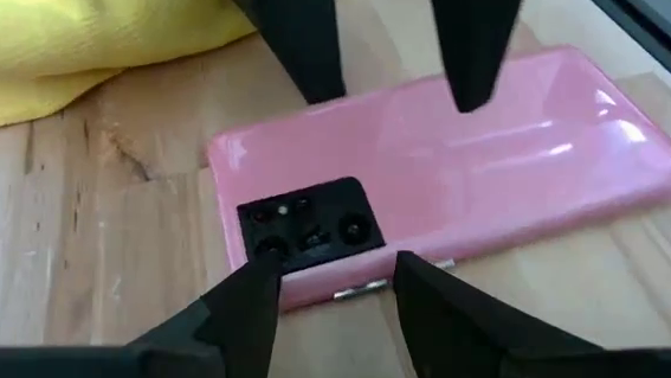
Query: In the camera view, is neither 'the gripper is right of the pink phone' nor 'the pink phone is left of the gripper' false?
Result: no
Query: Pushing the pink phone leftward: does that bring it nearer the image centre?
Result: yes
